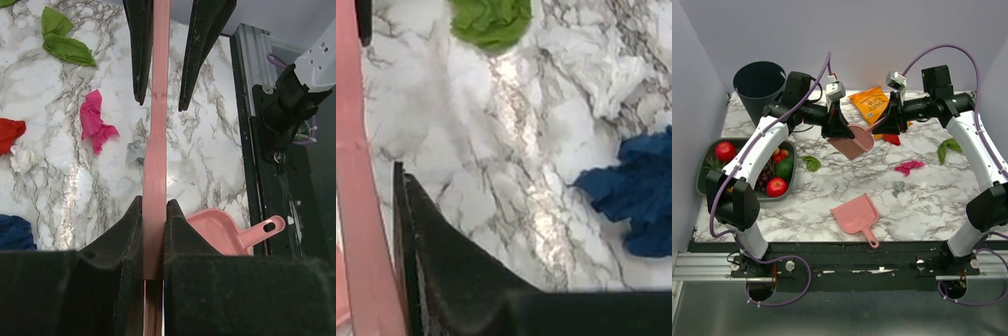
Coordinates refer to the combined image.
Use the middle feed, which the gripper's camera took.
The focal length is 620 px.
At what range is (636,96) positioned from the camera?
18.33 inches

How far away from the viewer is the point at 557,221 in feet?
1.456

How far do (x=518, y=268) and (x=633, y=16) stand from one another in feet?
0.677

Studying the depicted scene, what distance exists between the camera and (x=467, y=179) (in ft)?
1.491

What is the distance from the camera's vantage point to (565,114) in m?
0.464

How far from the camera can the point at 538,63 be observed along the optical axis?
475mm

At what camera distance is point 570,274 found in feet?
1.426

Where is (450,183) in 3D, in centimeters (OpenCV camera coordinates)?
(-3.9, 1.1, 45.4)

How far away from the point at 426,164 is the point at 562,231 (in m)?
0.106

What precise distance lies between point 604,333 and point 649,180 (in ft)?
1.320

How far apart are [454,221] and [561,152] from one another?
89 mm

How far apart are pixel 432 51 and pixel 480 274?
1.347 feet

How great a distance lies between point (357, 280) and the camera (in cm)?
11.8

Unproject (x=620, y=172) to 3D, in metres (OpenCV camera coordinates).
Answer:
(0.075, 0.002, 0.438)

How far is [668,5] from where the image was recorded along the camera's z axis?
48.3 cm

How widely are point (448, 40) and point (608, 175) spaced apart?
16.0cm

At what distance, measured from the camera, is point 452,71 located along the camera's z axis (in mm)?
478

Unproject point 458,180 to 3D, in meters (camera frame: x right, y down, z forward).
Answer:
(-0.034, 0.009, 0.454)
